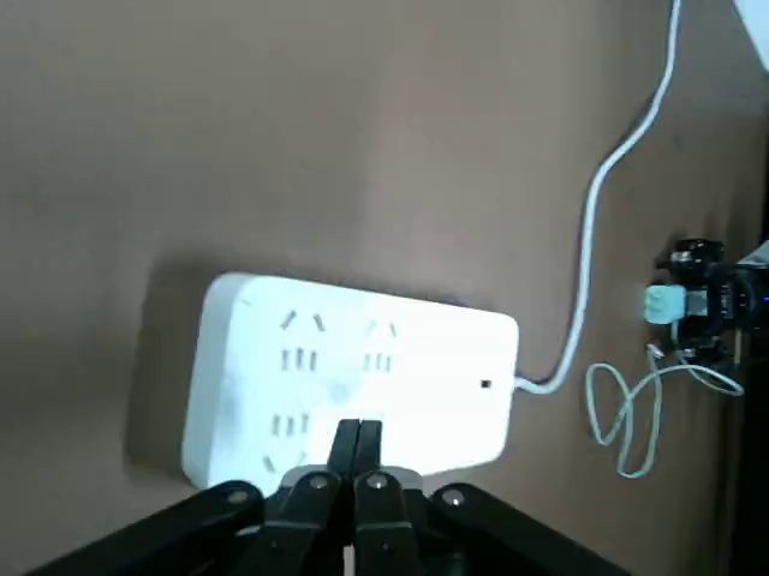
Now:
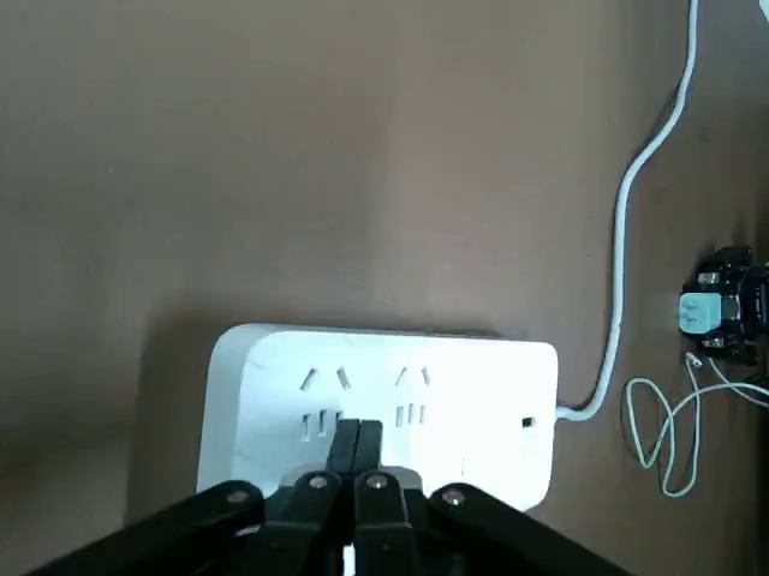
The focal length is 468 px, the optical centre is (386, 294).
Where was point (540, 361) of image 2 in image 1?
[499, 331]
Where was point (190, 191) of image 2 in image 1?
[194, 154]
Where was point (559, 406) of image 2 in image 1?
[518, 376]
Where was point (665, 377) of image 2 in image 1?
[626, 364]
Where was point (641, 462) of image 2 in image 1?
[597, 440]
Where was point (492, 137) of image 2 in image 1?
[468, 127]
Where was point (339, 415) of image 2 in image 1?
[314, 356]
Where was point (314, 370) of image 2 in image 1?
[294, 312]
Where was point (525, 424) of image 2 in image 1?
[483, 385]
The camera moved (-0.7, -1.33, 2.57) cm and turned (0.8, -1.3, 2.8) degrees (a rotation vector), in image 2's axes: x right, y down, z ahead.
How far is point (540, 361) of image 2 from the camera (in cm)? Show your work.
Match in image 1: (499, 331)
Lens distortion: small
Corrected for the turn = (499, 331) rotated by (-0.8, 1.3, -2.8) degrees = (512, 332)
Parallax in y = 332 − 361 = -29 px
Pixels from centre = 332 − 294 = 38 px
Depth = (focal length × move down − pixels from centre × move ahead) ÷ parallax = (468 × (-1.33) − 38 × 2.57) ÷ (-29) = (-622.44 − 97.66) ÷ (-29) = -720.1 ÷ (-29) = 24.8 cm
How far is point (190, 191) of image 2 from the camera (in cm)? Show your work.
Match in image 1: (194, 154)
Lens distortion: small
Corrected for the turn = (194, 154) rotated by (-0.8, 1.3, -2.8) degrees = (201, 171)
Parallax in y = 171 − 191 = -20 px
Pixels from centre = 171 − 294 = -123 px
Depth = (focal length × move down − pixels from centre × move ahead) ÷ parallax = (468 × (-1.33) − (-123) × 2.57) ÷ (-20) = (-622.44 − (-316.11)) ÷ (-20) = -306.33 ÷ (-20) = 15.3 cm
